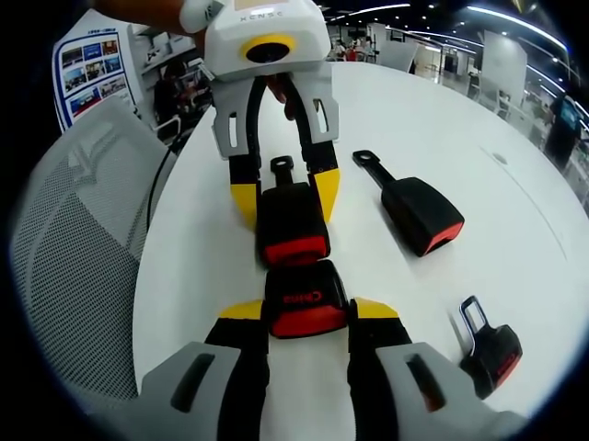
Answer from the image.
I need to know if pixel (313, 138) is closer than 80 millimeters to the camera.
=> No
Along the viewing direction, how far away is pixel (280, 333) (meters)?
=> Somewhere near 0.103 meters.
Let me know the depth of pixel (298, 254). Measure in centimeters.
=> Roughly 13.7 centimeters.
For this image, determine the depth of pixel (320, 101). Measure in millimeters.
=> The depth is 131 millimeters.
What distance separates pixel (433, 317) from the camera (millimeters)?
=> Estimated at 105 millimeters.
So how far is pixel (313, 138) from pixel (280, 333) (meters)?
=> Around 0.140 meters, point to point.
